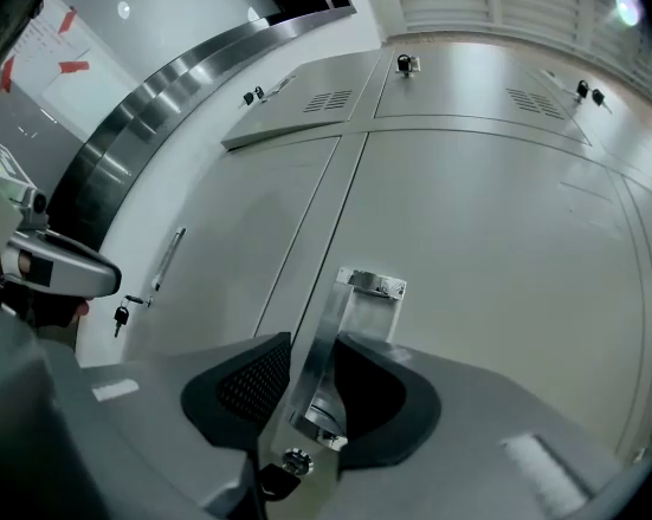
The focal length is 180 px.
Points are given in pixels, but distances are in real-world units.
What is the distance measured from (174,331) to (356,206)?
0.26 meters

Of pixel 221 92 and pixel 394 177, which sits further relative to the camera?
pixel 221 92

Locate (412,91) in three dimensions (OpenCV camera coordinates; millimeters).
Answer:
(119, -221, 166)

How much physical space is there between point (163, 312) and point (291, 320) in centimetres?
22.4

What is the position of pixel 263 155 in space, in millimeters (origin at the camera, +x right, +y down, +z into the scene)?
(-94, -158, 234)

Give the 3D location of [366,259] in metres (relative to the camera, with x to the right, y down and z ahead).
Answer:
(0.027, 0.000, 0.119)

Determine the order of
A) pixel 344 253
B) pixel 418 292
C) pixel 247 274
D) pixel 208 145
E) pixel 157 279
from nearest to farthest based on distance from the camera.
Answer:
pixel 418 292 → pixel 344 253 → pixel 247 274 → pixel 157 279 → pixel 208 145

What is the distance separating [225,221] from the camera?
8.14 inches

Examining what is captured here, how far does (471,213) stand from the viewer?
0.10 meters

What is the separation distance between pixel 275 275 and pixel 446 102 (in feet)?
0.88

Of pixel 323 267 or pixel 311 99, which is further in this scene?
pixel 311 99

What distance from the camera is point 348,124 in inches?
7.22

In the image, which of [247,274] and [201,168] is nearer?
[247,274]

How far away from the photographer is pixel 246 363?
6.3 centimetres

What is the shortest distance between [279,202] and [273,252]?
5.8 cm

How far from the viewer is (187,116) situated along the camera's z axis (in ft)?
0.77

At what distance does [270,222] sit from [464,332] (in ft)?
0.58

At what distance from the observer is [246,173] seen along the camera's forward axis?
0.762 feet

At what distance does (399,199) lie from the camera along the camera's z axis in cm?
12.5

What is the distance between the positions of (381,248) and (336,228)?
0.04 metres

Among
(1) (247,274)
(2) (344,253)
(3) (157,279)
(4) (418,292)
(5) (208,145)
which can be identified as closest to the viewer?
(4) (418,292)

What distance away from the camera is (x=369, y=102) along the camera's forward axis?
187mm

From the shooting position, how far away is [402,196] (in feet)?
0.41
